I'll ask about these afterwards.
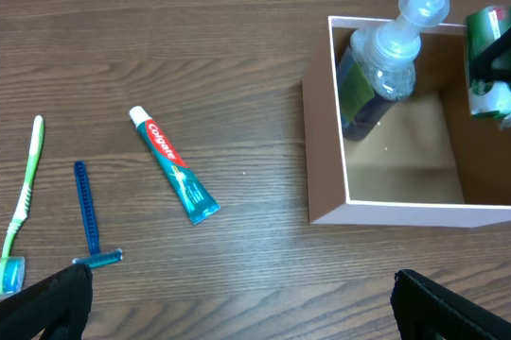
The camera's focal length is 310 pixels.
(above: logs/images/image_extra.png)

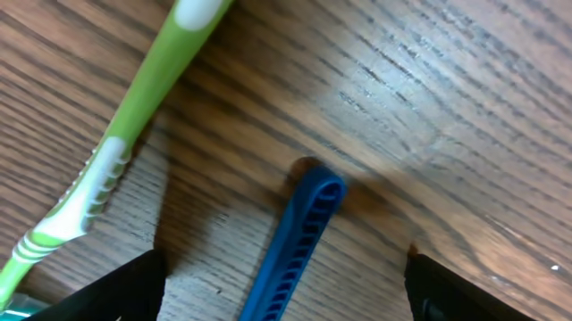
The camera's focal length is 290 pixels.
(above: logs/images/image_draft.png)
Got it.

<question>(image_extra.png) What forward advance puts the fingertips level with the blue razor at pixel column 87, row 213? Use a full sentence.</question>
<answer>The approach depth from the fingertips to the blue razor at pixel column 87, row 213 is about 0.189 meters.</answer>
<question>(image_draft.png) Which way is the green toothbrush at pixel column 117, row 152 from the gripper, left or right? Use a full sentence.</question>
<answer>To center on the green toothbrush at pixel column 117, row 152, the arm must translate left.</answer>
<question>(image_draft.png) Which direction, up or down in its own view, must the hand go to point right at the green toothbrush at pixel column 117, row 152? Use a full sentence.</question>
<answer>To point right at the green toothbrush at pixel column 117, row 152, the image-frame shift for the gripper is up.</answer>
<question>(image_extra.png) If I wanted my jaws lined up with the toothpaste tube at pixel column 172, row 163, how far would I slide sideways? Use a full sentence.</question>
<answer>The side offset from the fingertips to the toothpaste tube at pixel column 172, row 163 works out to 0.075 meters left.</answer>
